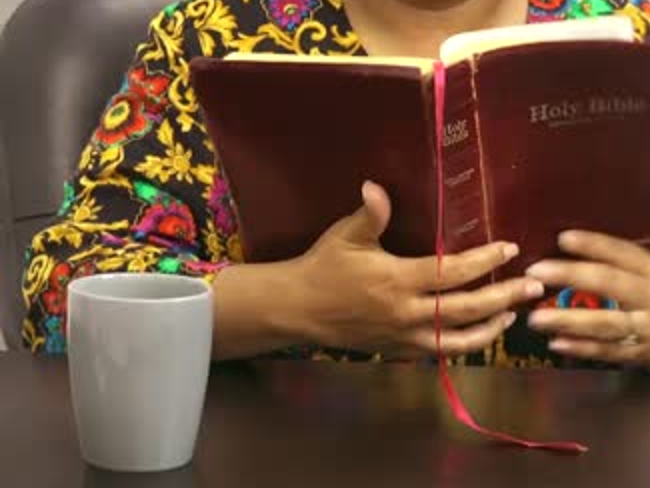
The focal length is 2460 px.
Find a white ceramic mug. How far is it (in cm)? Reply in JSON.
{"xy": [139, 369], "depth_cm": 127.2}
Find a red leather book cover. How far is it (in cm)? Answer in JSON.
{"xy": [493, 147], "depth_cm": 147.7}
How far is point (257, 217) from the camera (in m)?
1.55
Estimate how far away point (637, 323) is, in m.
1.58
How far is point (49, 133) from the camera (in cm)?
188.2
